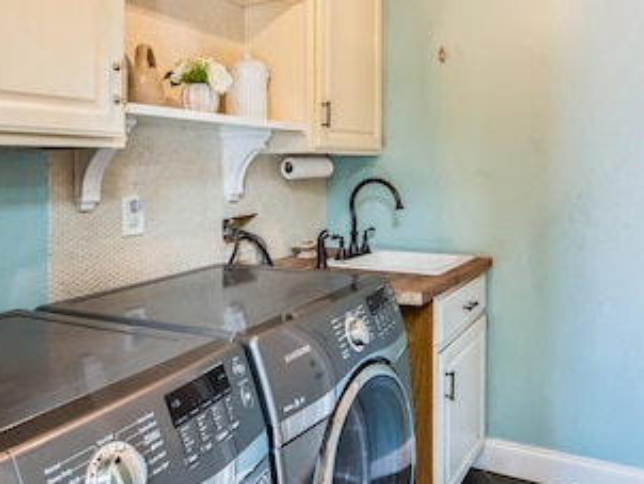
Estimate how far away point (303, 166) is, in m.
2.574
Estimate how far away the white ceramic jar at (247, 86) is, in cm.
214.1
